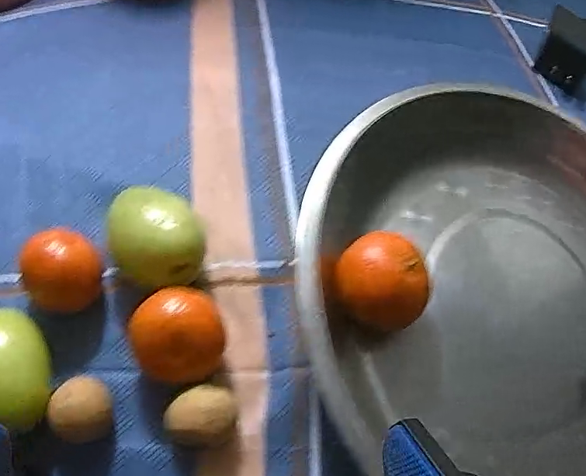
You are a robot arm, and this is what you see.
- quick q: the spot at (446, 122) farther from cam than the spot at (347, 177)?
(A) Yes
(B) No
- (A)
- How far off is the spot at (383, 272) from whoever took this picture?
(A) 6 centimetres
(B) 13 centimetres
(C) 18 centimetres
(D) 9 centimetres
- (C)
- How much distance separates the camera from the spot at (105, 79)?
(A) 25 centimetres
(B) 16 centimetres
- (A)
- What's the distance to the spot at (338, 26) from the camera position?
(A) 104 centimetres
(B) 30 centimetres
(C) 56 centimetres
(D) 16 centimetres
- (B)
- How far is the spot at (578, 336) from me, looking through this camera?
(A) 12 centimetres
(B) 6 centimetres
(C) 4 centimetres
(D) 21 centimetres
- (D)
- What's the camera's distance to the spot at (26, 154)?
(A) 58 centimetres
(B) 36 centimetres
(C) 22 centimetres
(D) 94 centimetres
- (C)
